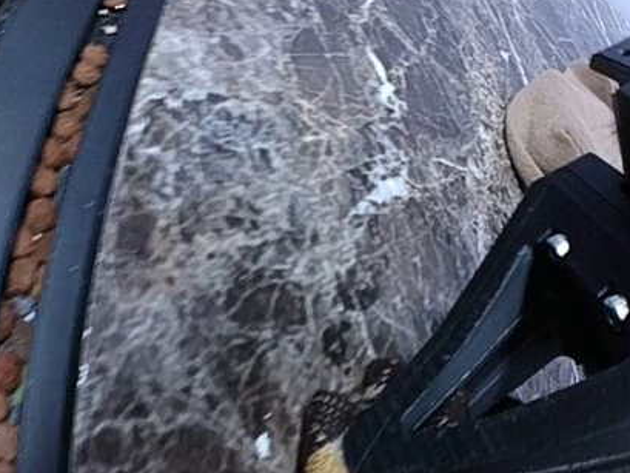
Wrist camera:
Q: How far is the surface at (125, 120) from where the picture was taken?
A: 12.5 centimeters
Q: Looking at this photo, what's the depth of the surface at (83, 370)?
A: 9.7 centimeters
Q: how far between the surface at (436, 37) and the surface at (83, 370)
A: 20.5 centimeters
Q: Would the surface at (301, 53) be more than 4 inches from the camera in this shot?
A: yes
